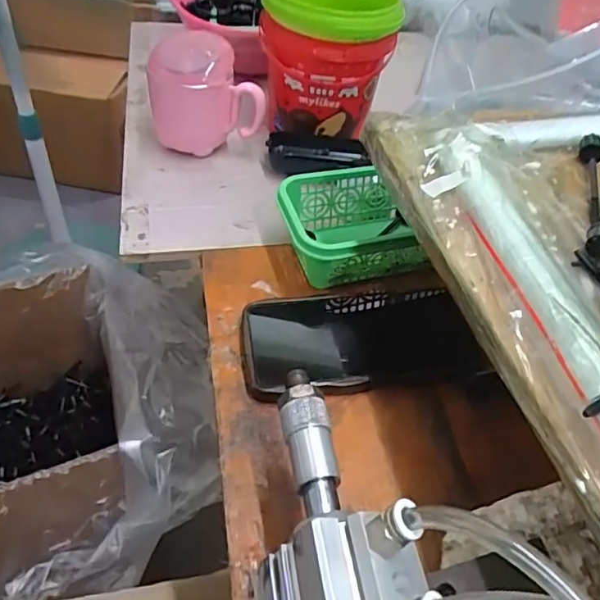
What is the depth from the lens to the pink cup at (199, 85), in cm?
53.9
